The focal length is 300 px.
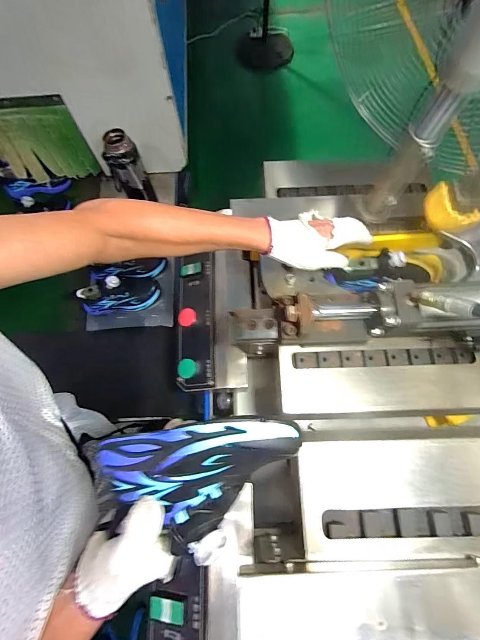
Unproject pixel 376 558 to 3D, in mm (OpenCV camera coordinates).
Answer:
(148, 258, 327)

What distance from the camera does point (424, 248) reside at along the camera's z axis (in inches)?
24.50

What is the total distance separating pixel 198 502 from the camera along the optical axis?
0.870ft

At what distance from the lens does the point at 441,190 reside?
1.573 ft

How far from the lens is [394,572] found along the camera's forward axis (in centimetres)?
31.5

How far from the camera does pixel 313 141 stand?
6.510 ft

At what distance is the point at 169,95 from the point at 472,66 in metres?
0.706

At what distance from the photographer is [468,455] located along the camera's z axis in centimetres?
36.7

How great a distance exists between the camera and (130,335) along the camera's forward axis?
2.684ft

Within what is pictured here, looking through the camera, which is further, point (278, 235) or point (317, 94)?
point (317, 94)

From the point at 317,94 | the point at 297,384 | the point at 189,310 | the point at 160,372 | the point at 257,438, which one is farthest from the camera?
the point at 317,94

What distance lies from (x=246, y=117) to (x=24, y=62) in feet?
5.690

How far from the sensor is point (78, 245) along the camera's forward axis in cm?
33.4

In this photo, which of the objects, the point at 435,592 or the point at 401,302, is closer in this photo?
the point at 435,592

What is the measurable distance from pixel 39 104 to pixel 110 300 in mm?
530

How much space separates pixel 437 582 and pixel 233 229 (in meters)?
0.463

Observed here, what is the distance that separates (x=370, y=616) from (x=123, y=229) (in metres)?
0.498

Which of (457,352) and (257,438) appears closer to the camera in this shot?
(257,438)

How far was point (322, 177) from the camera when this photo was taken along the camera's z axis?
0.647 meters

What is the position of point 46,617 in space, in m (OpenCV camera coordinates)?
(-0.188, 0.288, 0.292)

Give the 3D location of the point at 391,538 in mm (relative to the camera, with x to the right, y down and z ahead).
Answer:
(171, 247, 342)

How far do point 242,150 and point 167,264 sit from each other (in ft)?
5.597

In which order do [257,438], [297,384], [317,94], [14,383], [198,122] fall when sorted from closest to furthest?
1. [257,438]
2. [14,383]
3. [297,384]
4. [317,94]
5. [198,122]
